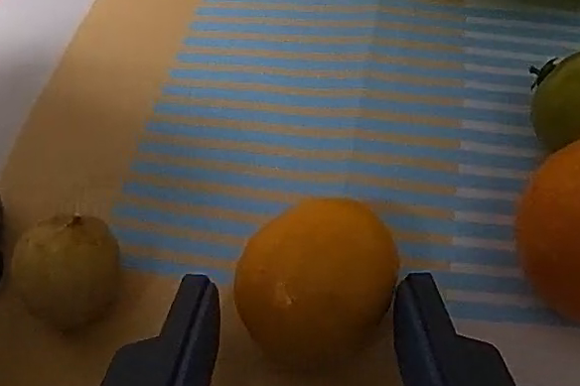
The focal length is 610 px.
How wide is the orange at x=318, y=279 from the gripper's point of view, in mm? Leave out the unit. 35
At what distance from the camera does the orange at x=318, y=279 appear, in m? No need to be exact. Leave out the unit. 0.11
